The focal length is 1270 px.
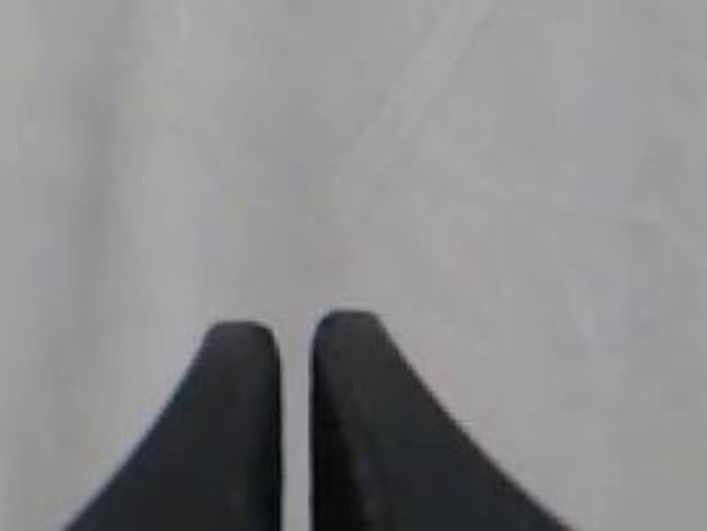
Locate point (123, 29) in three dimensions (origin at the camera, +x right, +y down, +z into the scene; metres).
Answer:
(-0.140, -0.143, 0.761)

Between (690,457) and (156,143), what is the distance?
0.336 metres

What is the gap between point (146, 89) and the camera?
2.468 feet

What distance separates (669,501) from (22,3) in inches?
18.69

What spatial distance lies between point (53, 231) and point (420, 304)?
238mm

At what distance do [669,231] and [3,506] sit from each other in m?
0.427

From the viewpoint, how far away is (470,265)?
2.295 feet

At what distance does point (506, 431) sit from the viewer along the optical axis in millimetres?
697

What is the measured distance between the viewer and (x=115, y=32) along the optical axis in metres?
0.765

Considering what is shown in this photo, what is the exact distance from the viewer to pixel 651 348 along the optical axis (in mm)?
673

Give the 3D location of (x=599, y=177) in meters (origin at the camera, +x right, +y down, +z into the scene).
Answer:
(0.127, -0.047, 0.678)

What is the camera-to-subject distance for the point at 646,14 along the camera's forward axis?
67.1cm

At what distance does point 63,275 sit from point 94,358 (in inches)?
2.17

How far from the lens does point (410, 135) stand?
70.8 cm

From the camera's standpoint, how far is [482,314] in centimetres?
69.8

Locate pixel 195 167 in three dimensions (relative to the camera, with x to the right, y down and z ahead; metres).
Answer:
(-0.093, -0.057, 0.744)

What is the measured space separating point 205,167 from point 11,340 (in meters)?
0.171

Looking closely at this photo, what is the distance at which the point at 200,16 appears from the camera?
0.743m
